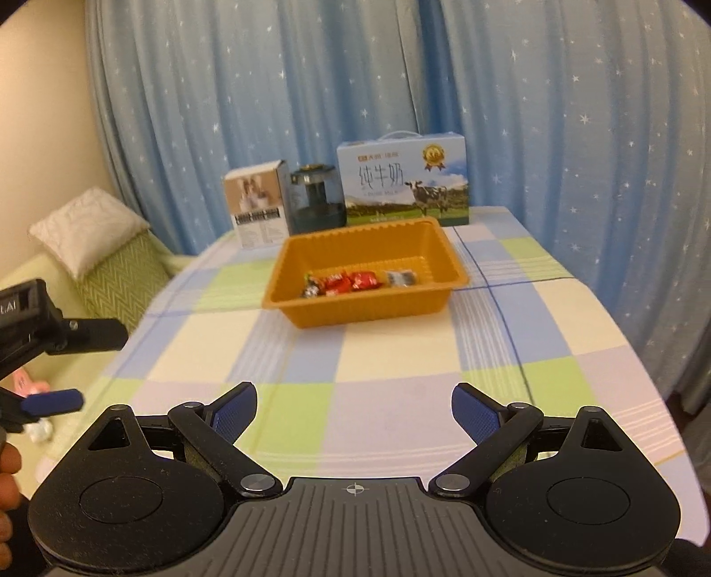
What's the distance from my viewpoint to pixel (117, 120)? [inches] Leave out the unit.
43
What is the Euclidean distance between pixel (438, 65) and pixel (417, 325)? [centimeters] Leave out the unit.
74
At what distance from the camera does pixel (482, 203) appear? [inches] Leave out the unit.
33
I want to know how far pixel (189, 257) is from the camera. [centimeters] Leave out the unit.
131
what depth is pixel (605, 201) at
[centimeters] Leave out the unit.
69
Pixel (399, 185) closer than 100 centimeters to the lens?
yes
